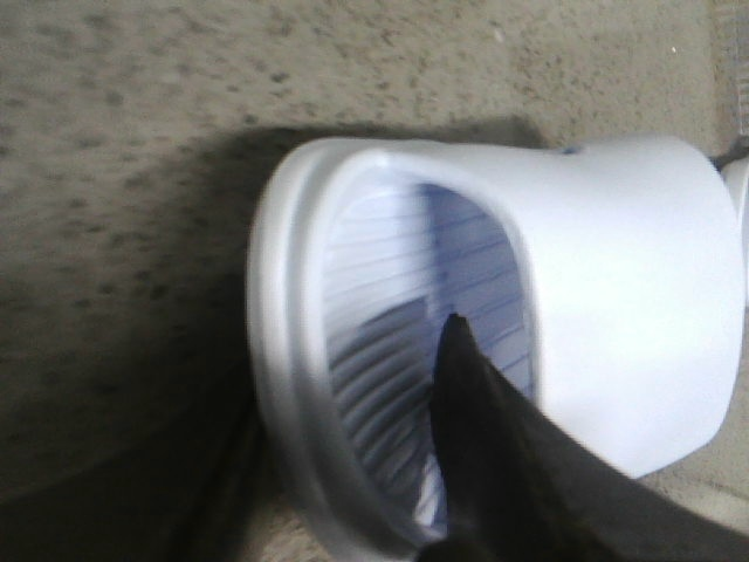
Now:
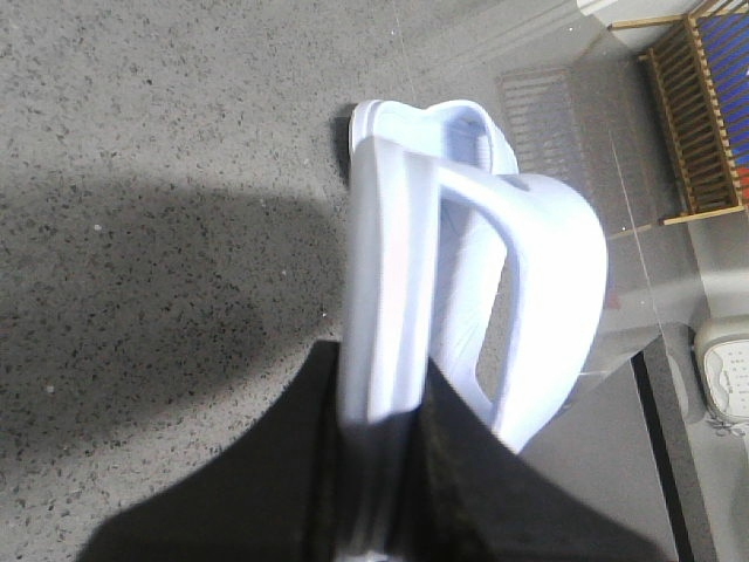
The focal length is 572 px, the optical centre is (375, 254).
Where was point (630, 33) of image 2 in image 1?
out of view
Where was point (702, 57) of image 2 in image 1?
out of view
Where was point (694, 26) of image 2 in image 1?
out of view
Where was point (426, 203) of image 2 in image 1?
moved
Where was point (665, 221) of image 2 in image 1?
out of view
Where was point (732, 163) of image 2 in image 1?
out of view
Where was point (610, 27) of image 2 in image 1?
out of view
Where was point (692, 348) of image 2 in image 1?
out of view
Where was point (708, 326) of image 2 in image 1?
out of view
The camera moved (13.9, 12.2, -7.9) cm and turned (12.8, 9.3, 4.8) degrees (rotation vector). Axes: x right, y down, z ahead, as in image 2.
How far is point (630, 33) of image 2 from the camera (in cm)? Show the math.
In image 1: out of view, so can't triangulate
Depth by eye ≈ 130.2 cm
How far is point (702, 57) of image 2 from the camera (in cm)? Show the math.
In image 1: out of view, so can't triangulate
Depth by eye ≈ 125.7 cm
